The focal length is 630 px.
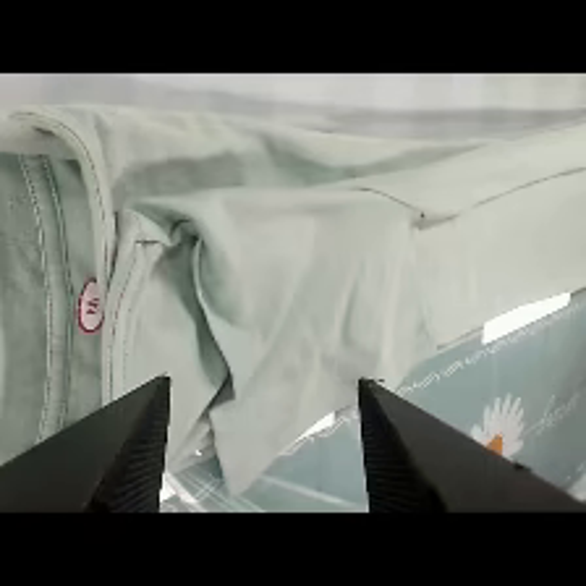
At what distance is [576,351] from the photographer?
0.666 metres

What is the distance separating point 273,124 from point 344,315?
12.9 cm

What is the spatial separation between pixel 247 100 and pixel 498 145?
24.7 cm

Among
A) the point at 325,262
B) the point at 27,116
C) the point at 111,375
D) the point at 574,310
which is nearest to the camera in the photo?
the point at 27,116

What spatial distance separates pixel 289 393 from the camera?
0.369m

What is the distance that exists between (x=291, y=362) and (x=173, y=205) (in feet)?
0.410

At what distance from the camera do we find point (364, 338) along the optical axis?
406 mm

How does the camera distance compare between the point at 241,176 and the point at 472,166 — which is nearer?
the point at 241,176

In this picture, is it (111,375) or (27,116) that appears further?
(111,375)

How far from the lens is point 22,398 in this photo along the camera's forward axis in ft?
0.849

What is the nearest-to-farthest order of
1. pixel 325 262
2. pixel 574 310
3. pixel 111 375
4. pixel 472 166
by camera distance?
pixel 111 375 < pixel 325 262 < pixel 472 166 < pixel 574 310

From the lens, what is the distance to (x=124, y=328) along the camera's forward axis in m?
0.283

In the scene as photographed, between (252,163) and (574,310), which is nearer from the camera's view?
(252,163)

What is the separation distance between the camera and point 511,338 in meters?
0.557

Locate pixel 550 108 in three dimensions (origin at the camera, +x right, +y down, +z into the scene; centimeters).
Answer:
(22.1, -15.5, 50.0)

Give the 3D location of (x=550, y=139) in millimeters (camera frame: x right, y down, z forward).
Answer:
(228, -134, 514)

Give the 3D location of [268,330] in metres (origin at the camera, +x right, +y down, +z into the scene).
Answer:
(-0.003, 0.015, 0.345)

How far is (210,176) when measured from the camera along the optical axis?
0.294 meters

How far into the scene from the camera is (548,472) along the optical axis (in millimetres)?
689

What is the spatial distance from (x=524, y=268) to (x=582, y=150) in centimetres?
11.8

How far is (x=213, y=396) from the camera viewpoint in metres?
0.330

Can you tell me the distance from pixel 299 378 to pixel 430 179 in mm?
163
